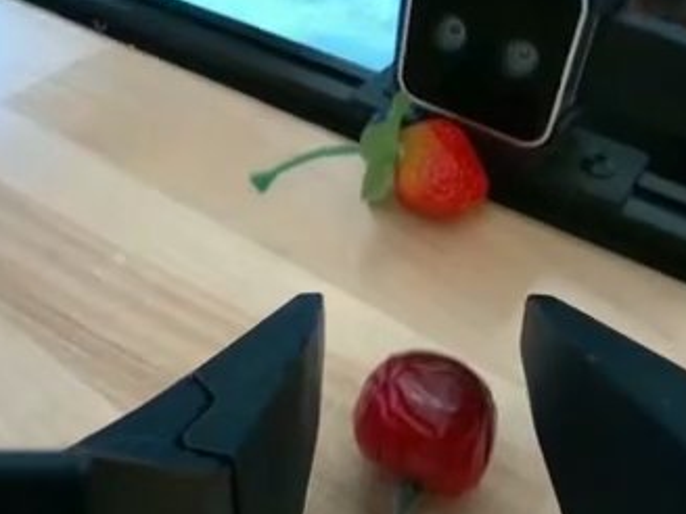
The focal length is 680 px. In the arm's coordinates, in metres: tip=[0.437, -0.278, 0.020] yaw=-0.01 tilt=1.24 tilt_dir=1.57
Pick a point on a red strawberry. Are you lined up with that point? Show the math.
Red strawberry: at (440, 187)
Where the gripper would land if lowered vertically: (426, 348)
Error right in the image ≈ 0.007 m
Error up in the image ≈ 0.049 m
Image right, in the arm's axes = (cos(yaw), sin(yaw)) = (cos(-0.01), sin(-0.01)) = (1.000, -0.010)
Image up, in the arm's axes = (-sin(yaw), cos(yaw)) = (0.010, 1.000)
Move = error right × image right + error up × image up = 0.007 × (1.000, -0.010) + 0.049 × (0.010, 1.000) = (0.007, 0.049) m
Goal = tip + move = (0.437, -0.278) + (0.007, 0.049) = (0.444, -0.229) m
Distance to move = √(0.007² + 0.049²) = 0.049 m
Lined up (within 0.02 m)? 0.049 ≥ 0.02, so no
